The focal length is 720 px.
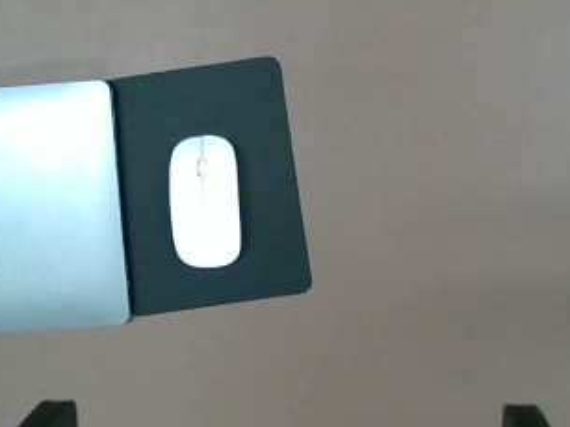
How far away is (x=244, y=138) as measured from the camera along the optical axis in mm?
628

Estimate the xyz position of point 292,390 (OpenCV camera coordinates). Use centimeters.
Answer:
(0.7, 15.6, 64.8)

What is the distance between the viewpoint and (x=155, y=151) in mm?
633

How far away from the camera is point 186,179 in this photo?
0.620 metres

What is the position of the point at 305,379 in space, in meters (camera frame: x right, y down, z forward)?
(0.019, 0.146, 0.646)

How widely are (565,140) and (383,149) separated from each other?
0.160 meters

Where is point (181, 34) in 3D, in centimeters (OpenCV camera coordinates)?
(-9.0, -15.6, 62.3)

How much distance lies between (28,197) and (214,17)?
0.731 feet

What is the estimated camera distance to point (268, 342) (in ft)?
2.116

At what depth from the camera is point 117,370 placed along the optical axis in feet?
2.148

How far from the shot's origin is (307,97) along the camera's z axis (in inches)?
24.49

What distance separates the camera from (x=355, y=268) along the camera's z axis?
0.634 meters

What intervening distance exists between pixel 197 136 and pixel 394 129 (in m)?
0.171

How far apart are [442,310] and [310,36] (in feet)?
0.876

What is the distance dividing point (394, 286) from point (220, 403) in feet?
0.610

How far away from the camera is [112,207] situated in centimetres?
63.2

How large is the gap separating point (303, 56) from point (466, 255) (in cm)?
22.5

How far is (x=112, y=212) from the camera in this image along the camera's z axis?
0.632 m
